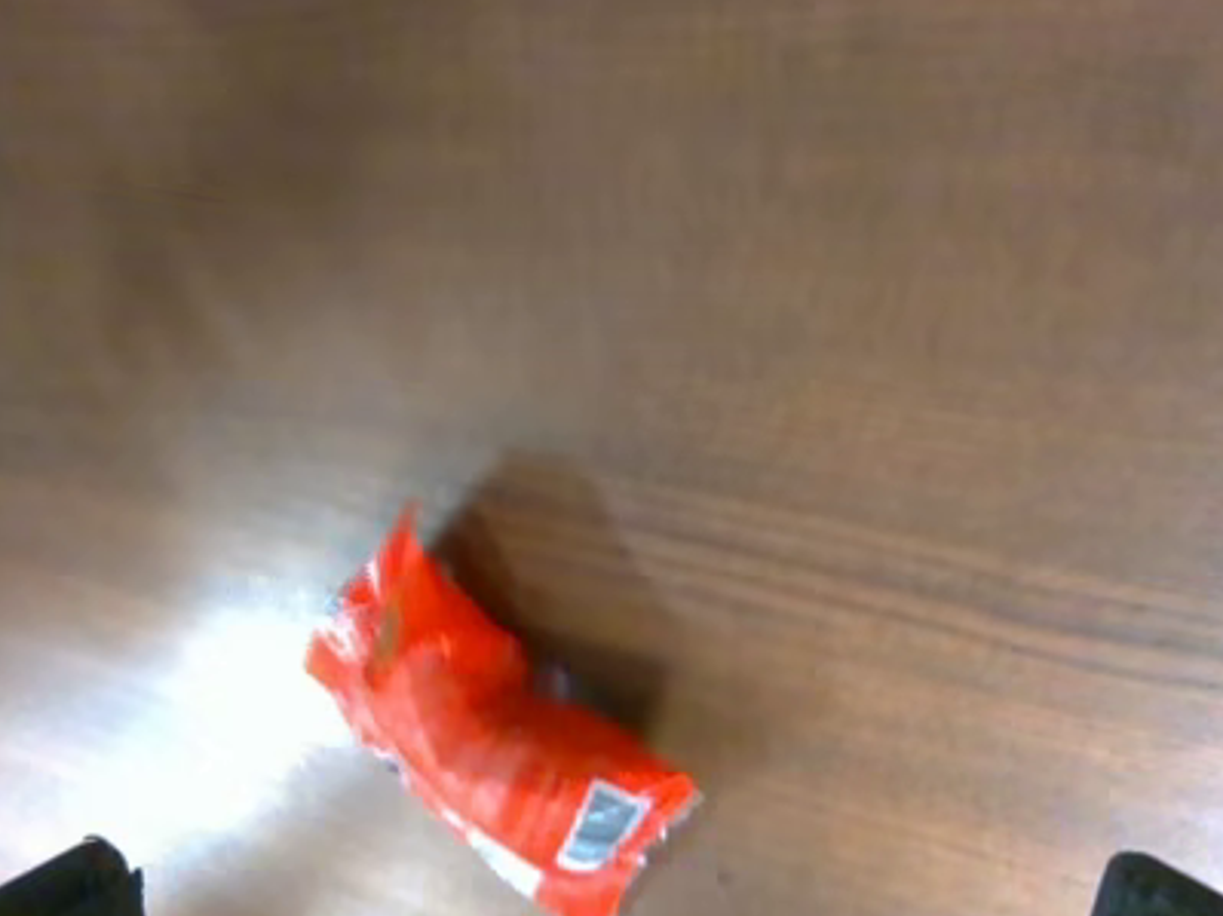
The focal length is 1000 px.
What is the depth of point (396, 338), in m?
0.382
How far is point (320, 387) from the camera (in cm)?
40.4
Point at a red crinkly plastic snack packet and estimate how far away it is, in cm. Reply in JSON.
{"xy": [547, 785], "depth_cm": 33.0}
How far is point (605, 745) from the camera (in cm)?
33.5
